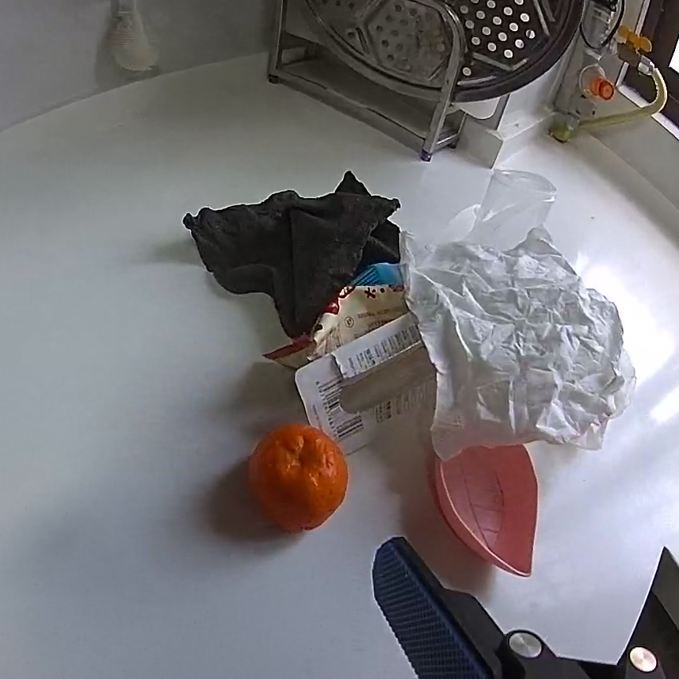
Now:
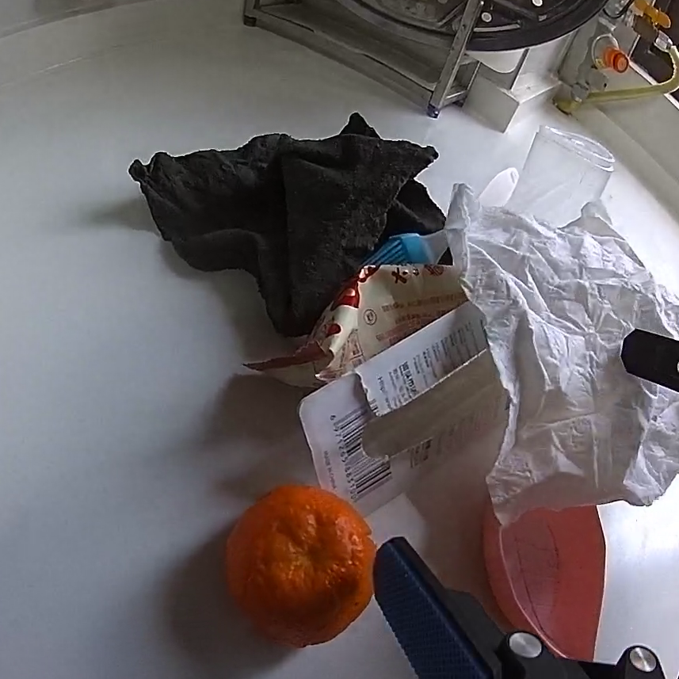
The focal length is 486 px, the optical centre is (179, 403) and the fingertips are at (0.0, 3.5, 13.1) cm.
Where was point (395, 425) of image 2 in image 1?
[363, 392]
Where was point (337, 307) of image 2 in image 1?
[322, 314]
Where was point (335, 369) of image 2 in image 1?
[321, 354]
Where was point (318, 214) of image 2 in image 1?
[314, 251]
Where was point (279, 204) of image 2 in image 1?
[288, 244]
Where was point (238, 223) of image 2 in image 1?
[260, 258]
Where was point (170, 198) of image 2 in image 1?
[212, 241]
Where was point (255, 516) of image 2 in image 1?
[265, 440]
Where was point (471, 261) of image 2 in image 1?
[414, 283]
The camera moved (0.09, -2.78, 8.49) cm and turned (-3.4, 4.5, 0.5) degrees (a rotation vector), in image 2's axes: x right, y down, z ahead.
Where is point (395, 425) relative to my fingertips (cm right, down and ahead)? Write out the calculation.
In image 1: (363, 392)
Lens distortion: noticeable, but triangulation still works here
With the camera's turn undone = (363, 392) rotated by (3.4, -4.5, -0.5) degrees = (321, 362)
Disparity in x = 321 - 395 = -74 px
Pixels from centre = 321 - 179 = 142 px
Depth = (focal length × move right - pixels from centre × move ahead) / disparity = (486 × 0.09 - 142 × 8.49) / (-74) = (43.74 - 1205.58) / (-74) = -1161.84 / (-74) = 15.7 cm
Right of the camera ≈ 7.6 cm
Down from the camera ≈ 0.8 cm
Offset = (right, down, depth) - fingertips = (7.6, 0.8, 15.7) - (0.0, 3.5, 13.1) = (7.6, -2.7, 2.6) cm
Between the fingers? no
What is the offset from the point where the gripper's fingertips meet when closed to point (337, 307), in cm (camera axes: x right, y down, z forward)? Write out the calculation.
In image 1: (322, 314)
Lens distortion: small
With the camera's turn undone = (322, 314) rotated by (3.4, -4.5, -0.5) degrees = (282, 285)
Disparity in x = 282 - 337 = -55 px
Pixels from centre = 282 - 179 = 103 px
Depth = (focal length × move right - pixels from centre × move ahead) / disparity = (486 × 0.09 - 103 × 8.49) / (-55) = (43.74 - 874.47) / (-55) = -830.73 / (-55) = 15.1 cm
Right of the camera ≈ 5.2 cm
Down from the camera ≈ -3.1 cm
Offset = (right, down, depth) - fingertips = (5.2, -3.1, 15.1) - (0.0, 3.5, 13.1) = (5.2, -6.6, 2.0) cm
Between the fingers? no
